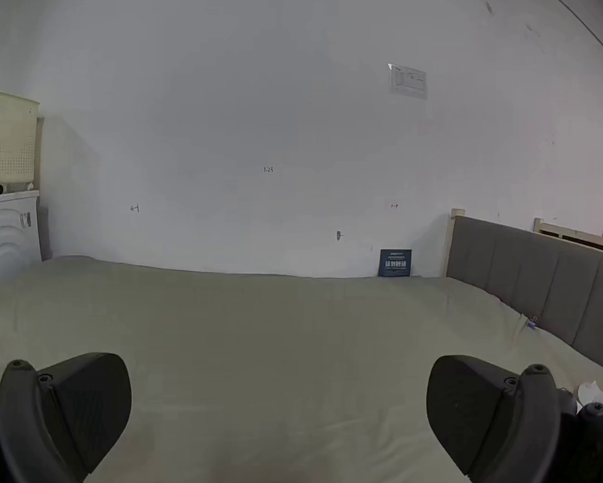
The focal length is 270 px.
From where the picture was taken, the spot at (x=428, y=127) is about 115.3 cm away.
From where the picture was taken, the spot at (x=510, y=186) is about 126.1 cm away.
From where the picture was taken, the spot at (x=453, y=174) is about 121.2 cm away.
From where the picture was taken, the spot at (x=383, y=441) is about 35.5 cm away.
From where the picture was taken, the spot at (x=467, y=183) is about 122.9 cm away.
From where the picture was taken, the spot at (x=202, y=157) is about 108.5 cm away.
